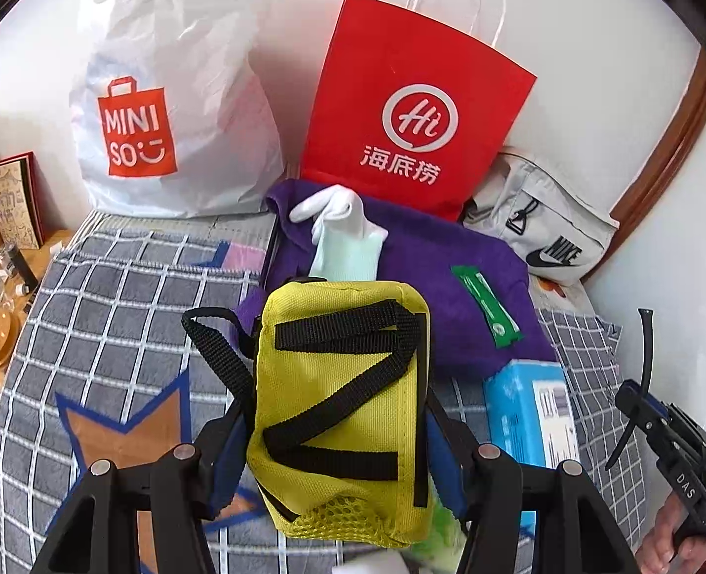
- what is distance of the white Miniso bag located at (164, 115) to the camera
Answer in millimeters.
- 182 mm or so.
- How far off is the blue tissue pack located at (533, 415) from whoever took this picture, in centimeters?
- That's 21.9 cm.
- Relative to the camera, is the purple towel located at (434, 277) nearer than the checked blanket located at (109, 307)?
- no
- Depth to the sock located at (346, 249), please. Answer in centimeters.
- Looks like 30.1 cm.
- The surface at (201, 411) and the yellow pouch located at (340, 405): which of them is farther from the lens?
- My answer is the surface at (201, 411).
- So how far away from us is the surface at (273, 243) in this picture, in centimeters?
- About 29.3 cm.
